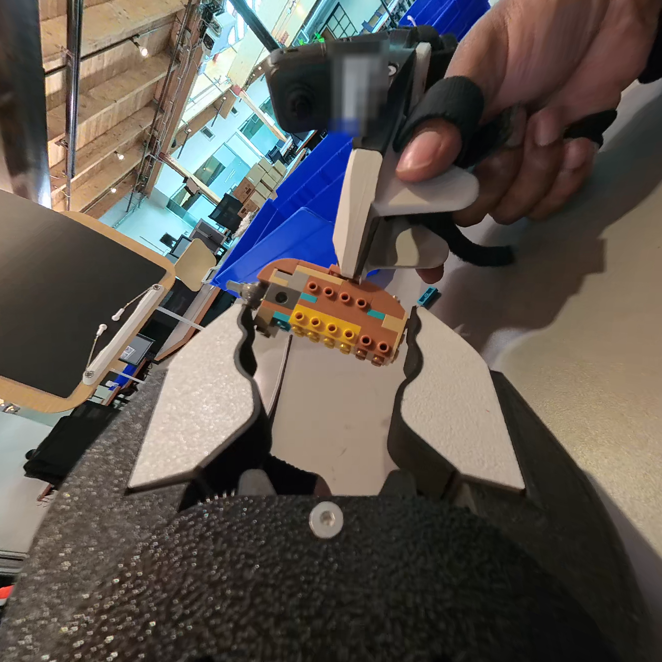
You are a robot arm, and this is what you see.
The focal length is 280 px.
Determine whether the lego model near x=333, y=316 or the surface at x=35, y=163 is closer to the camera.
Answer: the lego model near x=333, y=316
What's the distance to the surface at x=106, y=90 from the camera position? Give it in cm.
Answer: 429.4 centimeters
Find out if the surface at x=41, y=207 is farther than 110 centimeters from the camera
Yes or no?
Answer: no
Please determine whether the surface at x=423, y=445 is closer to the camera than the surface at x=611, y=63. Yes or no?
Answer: yes
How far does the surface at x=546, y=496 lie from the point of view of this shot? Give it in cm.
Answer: 5.6 centimeters
